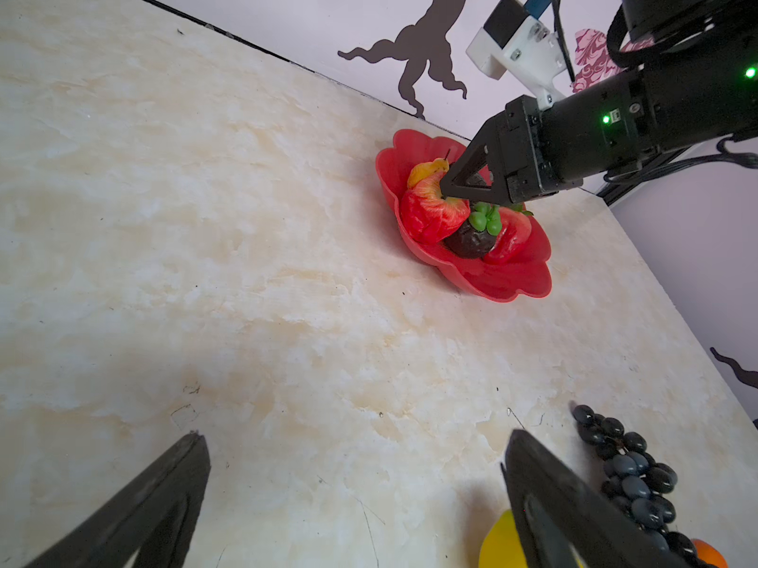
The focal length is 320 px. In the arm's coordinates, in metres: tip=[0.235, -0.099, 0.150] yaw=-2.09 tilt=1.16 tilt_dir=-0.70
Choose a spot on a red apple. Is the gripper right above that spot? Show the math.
Red apple: pixel (429, 217)
Going straight down, the gripper lands at: (266, 494)
Offset right in the image ~ 0.122 m
Offset up in the image ~ 0.228 m
Image right, in the arm's axes = (cos(yaw), sin(yaw)) = (cos(-2.09), sin(-2.09)) = (-0.496, -0.868)
Image up, in the arm's axes = (-sin(yaw), cos(yaw)) = (0.868, -0.496)
Move = offset right * image right + offset up * image up = 0.122 * (-0.496, -0.868) + 0.228 * (0.868, -0.496) = (0.137, -0.219) m
Goal = tip + move = (0.235, -0.099) + (0.137, -0.219) = (0.372, -0.318) m
Distance to move = sqrt(0.137**2 + (-0.219)**2) = 0.258 m
Lined up (within 0.02 m)? 0.258 >= 0.02, so no
